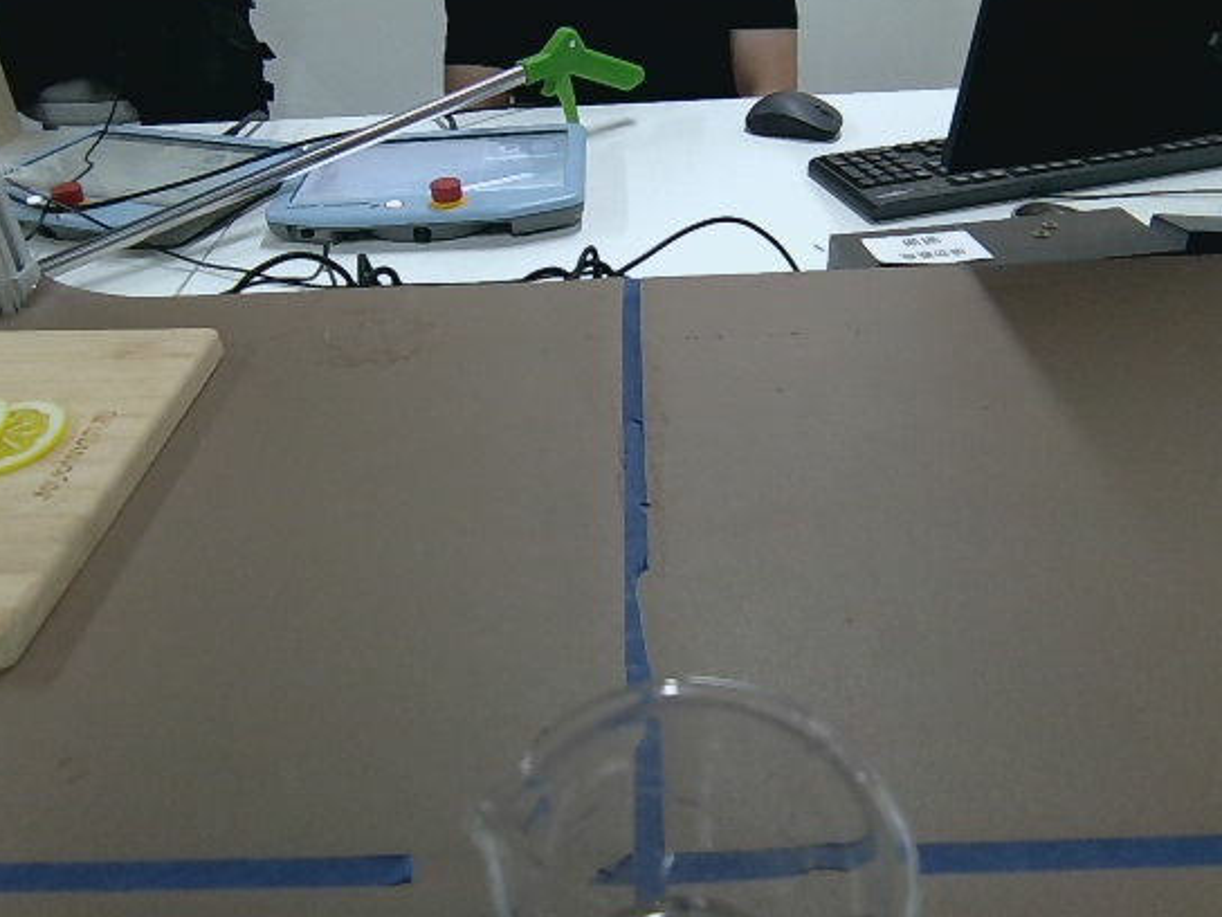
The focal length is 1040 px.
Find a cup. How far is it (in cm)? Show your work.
Pixel: (686, 819)
Endpoints: (472, 816), (899, 816)
Apparent size = 899 - 472 = 427 px
Real size: about 13.3 cm
Distance = focal length * real size / apparent size = 1040 * 13.3 / 427 = 32.4 cm
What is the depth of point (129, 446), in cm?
48.6
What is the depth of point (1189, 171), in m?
1.009
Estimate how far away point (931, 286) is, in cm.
62.1
